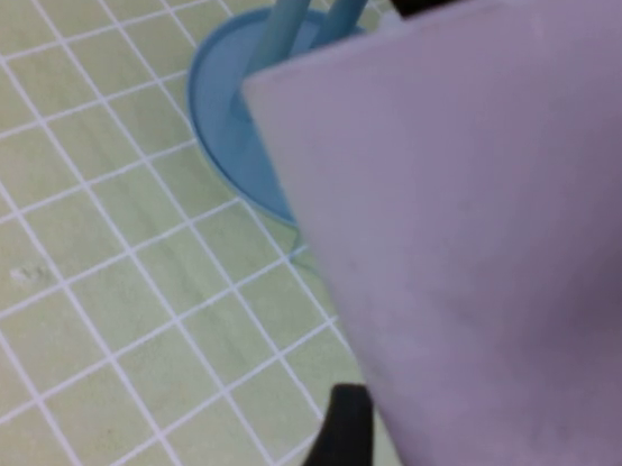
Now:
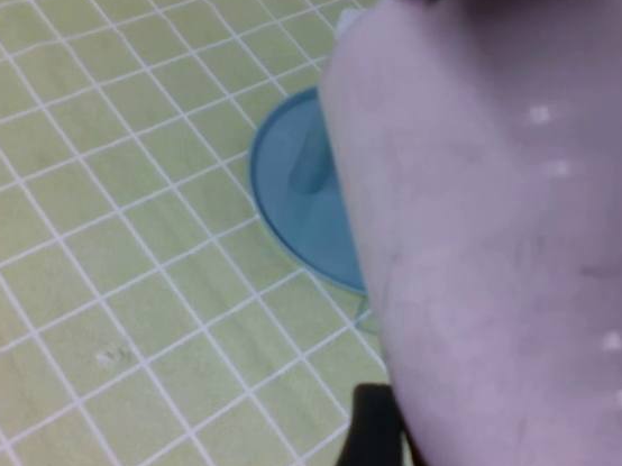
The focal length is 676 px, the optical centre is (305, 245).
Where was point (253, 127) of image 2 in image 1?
[193, 45]
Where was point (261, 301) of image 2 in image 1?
[193, 228]
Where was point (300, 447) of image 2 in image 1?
[226, 377]
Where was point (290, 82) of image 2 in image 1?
[235, 1]
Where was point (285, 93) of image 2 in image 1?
[230, 13]
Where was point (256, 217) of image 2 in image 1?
[193, 141]
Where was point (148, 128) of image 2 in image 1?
[78, 35]
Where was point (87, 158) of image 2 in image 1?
[9, 62]
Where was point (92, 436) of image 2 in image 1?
[4, 356]
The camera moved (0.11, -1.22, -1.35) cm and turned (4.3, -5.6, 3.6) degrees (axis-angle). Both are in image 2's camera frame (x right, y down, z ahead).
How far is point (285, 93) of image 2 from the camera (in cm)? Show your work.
In image 1: (230, 13)
Lens distortion: small
Corrected for the turn = (230, 13) rotated by (-4.3, 5.6, -3.6) degrees = (285, 73)
Disparity in y = 73 - 93 = -20 px
Pixels from centre = 73 - 245 = -172 px
Depth = (focal length · move down - pixels from centre · move ahead) / disparity = (676 · (-1.22) - (-172) · (-1.35)) / (-20) = (-824.72 - 232.2) / (-20) = -1056.92 / (-20) = 52.8 cm
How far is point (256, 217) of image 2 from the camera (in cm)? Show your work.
In image 1: (193, 141)
Lens distortion: small
Corrected for the turn = (193, 141) rotated by (-4.3, 5.6, -3.6) degrees = (256, 198)
Disparity in y = 198 - 217 = -19 px
Pixels from centre = 198 - 245 = -47 px
Depth = (focal length · move down - pixels from centre · move ahead) / disparity = (676 · (-1.22) - (-47) · (-1.35)) / (-19) = (-824.72 - 63.45) / (-19) = -888.17 / (-19) = 46.7 cm
